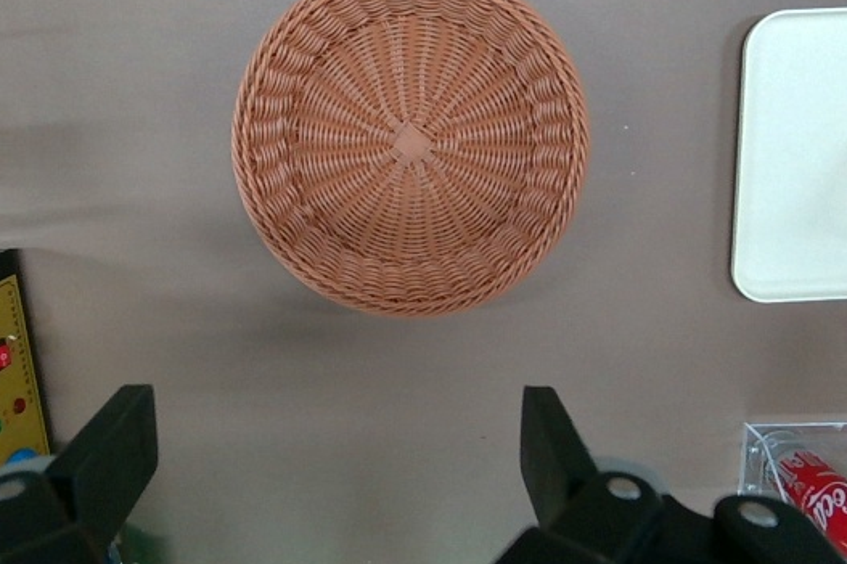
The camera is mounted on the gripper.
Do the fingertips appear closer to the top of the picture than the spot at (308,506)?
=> Yes.
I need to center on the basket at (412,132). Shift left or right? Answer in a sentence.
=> To center on the basket at (412,132), the arm must translate right.
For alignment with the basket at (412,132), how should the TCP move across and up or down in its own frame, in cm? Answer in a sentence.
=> The sideways and vertical offset from the gripper's axis to the basket at (412,132) is 3.4 cm to the right and 4.3 cm up.
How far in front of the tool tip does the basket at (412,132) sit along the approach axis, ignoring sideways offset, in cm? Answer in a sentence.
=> Ignoring sideways offset, the basket at (412,132) is ahead of the fingertips along the gripper's pointing direction by 40.3 cm.
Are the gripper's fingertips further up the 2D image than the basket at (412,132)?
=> No.
